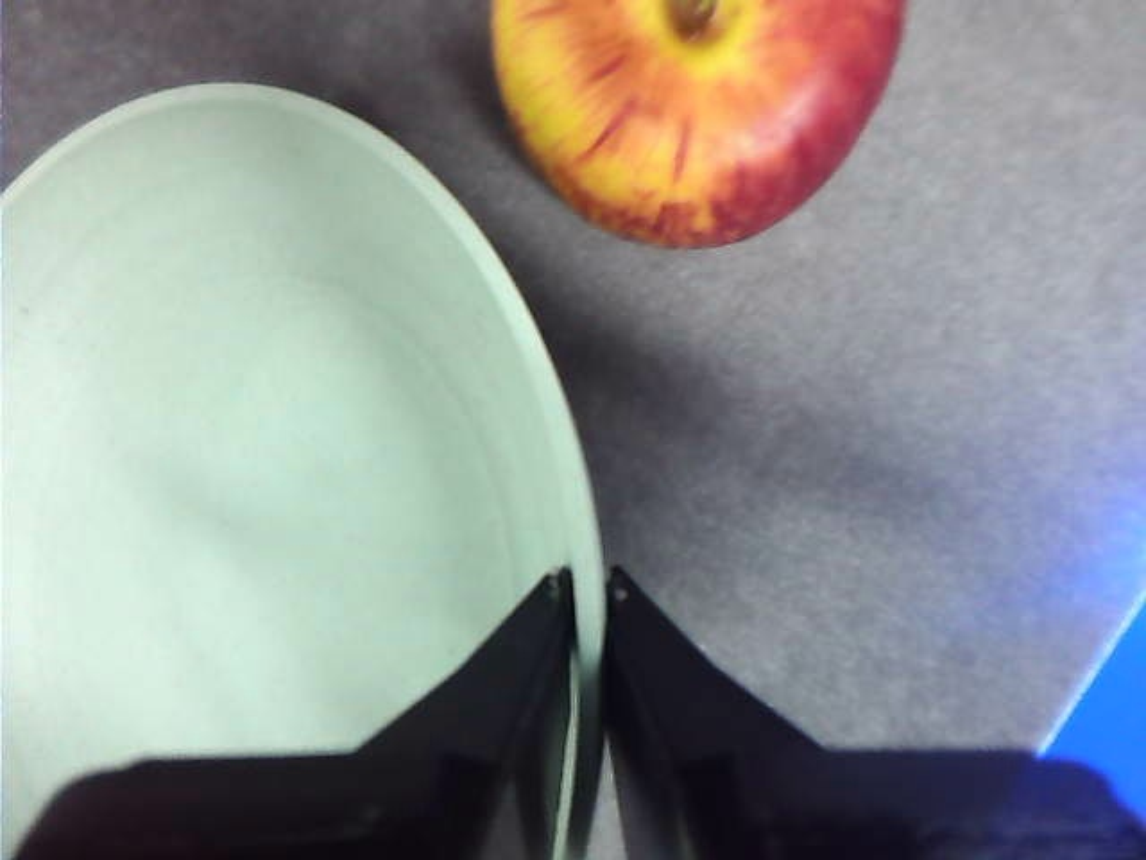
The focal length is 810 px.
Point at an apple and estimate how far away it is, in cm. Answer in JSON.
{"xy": [701, 110], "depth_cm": 13.8}
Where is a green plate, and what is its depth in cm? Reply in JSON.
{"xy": [271, 484], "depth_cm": 19.2}
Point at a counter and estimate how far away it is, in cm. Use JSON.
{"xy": [897, 450], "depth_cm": 18.3}
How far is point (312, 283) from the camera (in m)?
0.178
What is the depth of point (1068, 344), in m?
0.178
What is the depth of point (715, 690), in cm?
9.0
